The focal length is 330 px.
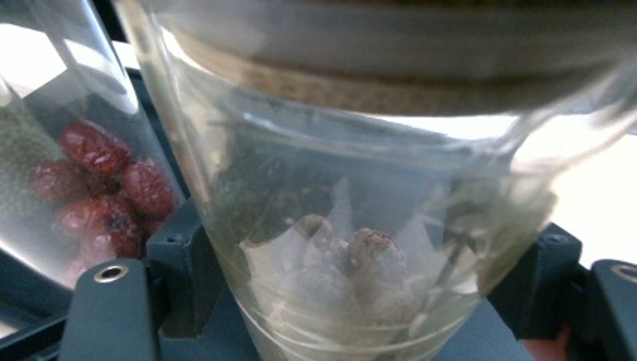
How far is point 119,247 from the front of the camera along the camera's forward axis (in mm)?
125

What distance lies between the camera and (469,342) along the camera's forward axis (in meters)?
0.15

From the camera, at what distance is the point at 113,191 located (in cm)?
14.4

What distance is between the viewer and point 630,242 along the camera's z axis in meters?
0.19

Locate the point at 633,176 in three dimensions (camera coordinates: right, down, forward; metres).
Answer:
(0.220, -0.002, 0.227)

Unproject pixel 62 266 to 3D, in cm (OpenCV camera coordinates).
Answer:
(-9.7, 3.3, 12.3)

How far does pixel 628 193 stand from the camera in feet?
0.71

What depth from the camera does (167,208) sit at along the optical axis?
14.6cm

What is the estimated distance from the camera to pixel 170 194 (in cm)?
14.9

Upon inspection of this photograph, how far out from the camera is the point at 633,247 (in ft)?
0.62

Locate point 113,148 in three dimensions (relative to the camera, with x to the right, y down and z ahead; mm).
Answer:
(-93, -15, 148)

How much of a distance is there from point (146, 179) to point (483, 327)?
0.17m

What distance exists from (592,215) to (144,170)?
0.846 feet

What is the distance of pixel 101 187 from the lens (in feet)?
0.47

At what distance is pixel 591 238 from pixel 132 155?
0.26 meters
